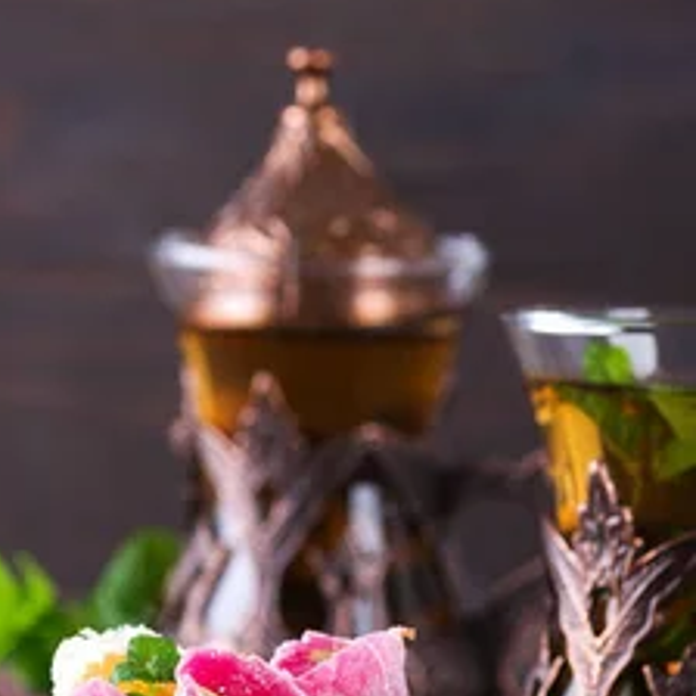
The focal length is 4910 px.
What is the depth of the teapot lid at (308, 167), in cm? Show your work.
Endpoints: (209, 236), (434, 236)
True span ≈ 4.4 cm
Span in pixels = 434 - 209 = 225 px
Depth = focal length · true span / span in pixels = 4910 · 4.4 / 225 = 96.0 cm
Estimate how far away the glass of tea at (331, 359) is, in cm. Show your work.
Endpoints: (149, 265), (489, 267)
True span ≈ 6.5 cm
Span in pixels = √((489 - 149)² + (267 - 265)²) = 340 px
Depth = focal length · true span / span in pixels = 4910 · 6.5 / 340 = 93.9 cm
